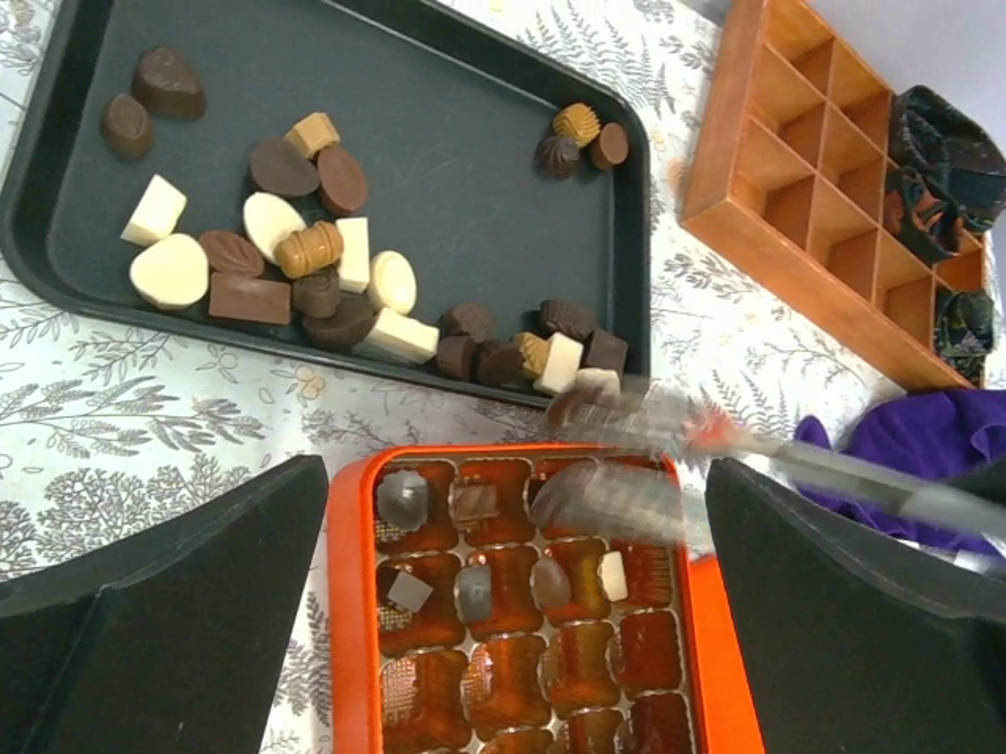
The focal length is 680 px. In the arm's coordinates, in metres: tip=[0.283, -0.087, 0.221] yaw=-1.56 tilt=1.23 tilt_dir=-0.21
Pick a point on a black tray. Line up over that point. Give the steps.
Black tray: at (437, 95)
Going straight down, the gripper lands at: (291, 531)
Offset right in the picture ≈ 0.060 m
Offset up in the picture ≈ 0.270 m
Picture right, in the arm's axes = (cos(yaw), sin(yaw)) = (cos(-1.56), sin(-1.56)) = (0.011, -1.000)
Picture up, in the arm's axes = (-sin(yaw), cos(yaw)) = (1.000, 0.011)
Move = offset right * picture right + offset up * picture up = 0.060 * (0.011, -1.000) + 0.270 * (1.000, 0.011) = (0.271, -0.057) m
Goal = tip + move = (0.283, -0.087) + (0.271, -0.057) = (0.554, -0.144) m
Distance to move = sqrt(0.271^2 + (-0.057)^2) = 0.277 m
Lined up before the move (within 0.02 m)? 0.277 >= 0.02, so no
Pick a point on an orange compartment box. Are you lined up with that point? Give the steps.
Orange compartment box: at (506, 679)
Going straight down, the gripper lands at: (291, 531)
Offset right in the picture ≈ 0.101 m
Offset up in the picture ≈ -0.068 m
Picture right, in the arm's axes = (cos(yaw), sin(yaw)) = (cos(-1.56), sin(-1.56)) = (0.011, -1.000)
Picture up, in the arm's axes = (-sin(yaw), cos(yaw)) = (1.000, 0.011)
Move = offset right * picture right + offset up * picture up = 0.101 * (0.011, -1.000) + (-0.068) * (1.000, 0.011) = (-0.067, -0.102) m
Goal = tip + move = (0.283, -0.087) + (-0.067, -0.102) = (0.216, -0.189) m
Distance to move = sqrt((-0.067)^2 + (-0.102)^2) = 0.122 m
Lined up (within 0.02 m)? 0.122 >= 0.02, so no
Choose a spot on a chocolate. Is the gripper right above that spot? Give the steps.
Chocolate: at (164, 87)
Going straight down, the gripper lands at: (291, 531)
Offset right in the picture ≈ -0.086 m
Offset up in the picture ≈ 0.203 m
Picture right, in the arm's axes = (cos(yaw), sin(yaw)) = (cos(-1.56), sin(-1.56)) = (0.011, -1.000)
Picture up, in the arm's axes = (-sin(yaw), cos(yaw)) = (1.000, 0.011)
Move = offset right * picture right + offset up * picture up = -0.086 * (0.011, -1.000) + 0.203 * (1.000, 0.011) = (0.202, 0.088) m
Goal = tip + move = (0.283, -0.087) + (0.202, 0.088) = (0.485, 0.001) m
Distance to move = sqrt(0.202^2 + 0.088^2) = 0.220 m
Lined up (within 0.02 m)? 0.220 >= 0.02, so no
